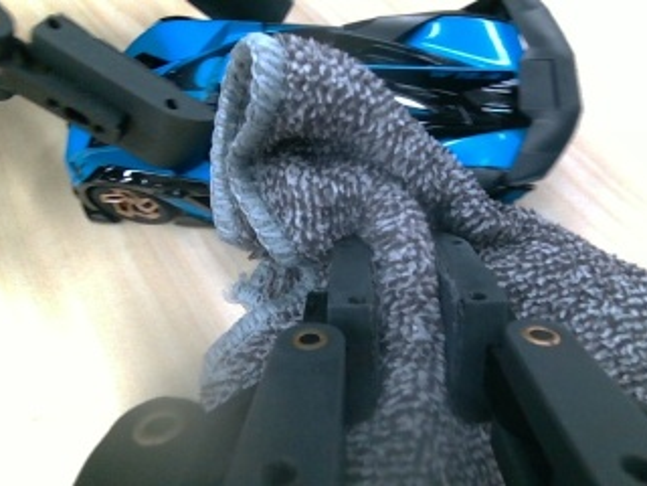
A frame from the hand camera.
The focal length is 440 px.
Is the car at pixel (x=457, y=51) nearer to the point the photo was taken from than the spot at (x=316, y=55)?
No.

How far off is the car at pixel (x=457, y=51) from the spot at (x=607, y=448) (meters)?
0.105 m.

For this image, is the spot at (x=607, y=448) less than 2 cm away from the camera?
No.

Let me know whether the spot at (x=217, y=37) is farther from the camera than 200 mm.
No.

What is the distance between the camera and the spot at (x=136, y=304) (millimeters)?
131 mm.

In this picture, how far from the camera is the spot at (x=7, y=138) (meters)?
0.172 m.

